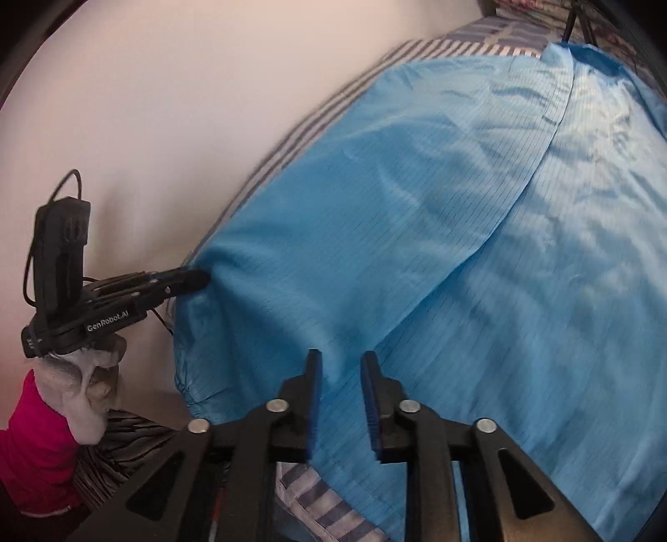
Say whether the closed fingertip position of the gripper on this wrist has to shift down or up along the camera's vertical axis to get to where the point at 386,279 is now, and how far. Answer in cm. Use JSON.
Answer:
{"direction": "up", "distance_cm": 4.2}

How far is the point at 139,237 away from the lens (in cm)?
28.6

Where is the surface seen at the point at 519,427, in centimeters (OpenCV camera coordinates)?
(11.4, 8.5, 10.8)

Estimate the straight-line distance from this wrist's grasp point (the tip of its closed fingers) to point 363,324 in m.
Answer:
0.046

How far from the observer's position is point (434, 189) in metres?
0.192

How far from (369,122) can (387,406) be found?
281mm

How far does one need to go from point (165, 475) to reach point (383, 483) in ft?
0.437

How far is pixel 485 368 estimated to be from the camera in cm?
13.4

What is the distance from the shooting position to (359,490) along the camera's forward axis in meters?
0.129

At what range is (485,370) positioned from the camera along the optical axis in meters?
0.134

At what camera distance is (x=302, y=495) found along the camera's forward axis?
13.9 cm

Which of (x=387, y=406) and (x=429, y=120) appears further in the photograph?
(x=429, y=120)

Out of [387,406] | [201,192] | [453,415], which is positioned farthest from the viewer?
[201,192]

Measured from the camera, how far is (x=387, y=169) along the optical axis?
21.1 cm

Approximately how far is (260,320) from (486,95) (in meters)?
0.366

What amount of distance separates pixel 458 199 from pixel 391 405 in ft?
0.556

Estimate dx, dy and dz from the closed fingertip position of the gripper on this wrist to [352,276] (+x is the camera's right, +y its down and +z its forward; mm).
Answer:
(14, -45, 55)

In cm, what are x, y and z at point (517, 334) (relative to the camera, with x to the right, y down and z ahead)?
(11.7, 2.9, 13.0)

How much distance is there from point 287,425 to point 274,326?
10.3 centimetres

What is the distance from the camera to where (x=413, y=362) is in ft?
0.509

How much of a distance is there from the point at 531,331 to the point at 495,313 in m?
0.029

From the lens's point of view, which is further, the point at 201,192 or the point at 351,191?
the point at 201,192

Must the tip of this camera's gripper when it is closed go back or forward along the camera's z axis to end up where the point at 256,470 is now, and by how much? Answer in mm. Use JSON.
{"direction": "back", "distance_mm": 79}

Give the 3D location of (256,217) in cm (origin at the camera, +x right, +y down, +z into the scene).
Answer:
(-6.2, -5.8, 20.0)

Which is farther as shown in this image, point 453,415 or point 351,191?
point 351,191

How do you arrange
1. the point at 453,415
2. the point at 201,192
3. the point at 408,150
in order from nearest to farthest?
the point at 453,415 → the point at 408,150 → the point at 201,192

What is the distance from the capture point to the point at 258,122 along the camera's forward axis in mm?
322
